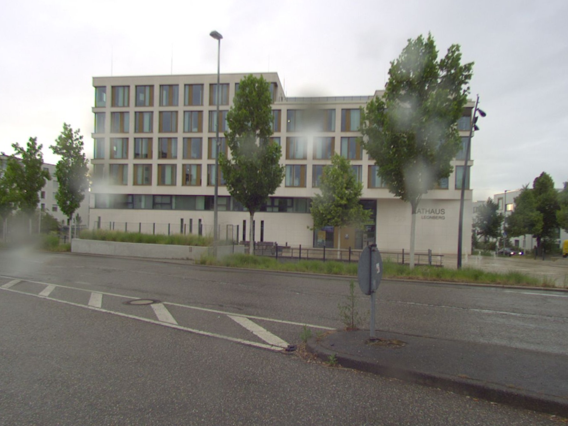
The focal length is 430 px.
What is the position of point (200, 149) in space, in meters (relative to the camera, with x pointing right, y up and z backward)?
(-10.48, 7.65, -53.17)

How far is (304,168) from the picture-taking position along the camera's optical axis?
5180 centimetres

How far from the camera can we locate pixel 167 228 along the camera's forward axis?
174ft

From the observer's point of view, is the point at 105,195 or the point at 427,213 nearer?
the point at 427,213

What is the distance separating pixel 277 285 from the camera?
457 inches

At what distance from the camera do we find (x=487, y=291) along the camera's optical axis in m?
10.8

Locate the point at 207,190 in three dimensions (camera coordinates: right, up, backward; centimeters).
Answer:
(-944, 273, -5265)

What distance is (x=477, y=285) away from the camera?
11815 millimetres

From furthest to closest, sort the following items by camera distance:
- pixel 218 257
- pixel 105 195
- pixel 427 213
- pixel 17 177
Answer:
pixel 105 195, pixel 427 213, pixel 17 177, pixel 218 257

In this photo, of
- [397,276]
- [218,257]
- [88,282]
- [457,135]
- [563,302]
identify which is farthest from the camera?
[218,257]

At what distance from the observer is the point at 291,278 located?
585 inches

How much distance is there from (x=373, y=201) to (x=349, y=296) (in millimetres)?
45153

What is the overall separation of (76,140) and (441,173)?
21190 millimetres

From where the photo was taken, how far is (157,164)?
175 feet

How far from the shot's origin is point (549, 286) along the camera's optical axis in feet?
38.0

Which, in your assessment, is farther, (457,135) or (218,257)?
(218,257)

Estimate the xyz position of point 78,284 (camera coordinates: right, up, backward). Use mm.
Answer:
(-5629, -1912, -11458)

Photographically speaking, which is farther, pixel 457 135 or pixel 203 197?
pixel 203 197

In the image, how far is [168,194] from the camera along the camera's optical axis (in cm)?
5317

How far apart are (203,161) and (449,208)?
29697 mm

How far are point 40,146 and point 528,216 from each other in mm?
45559

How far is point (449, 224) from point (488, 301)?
43.6m

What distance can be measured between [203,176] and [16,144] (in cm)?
2611
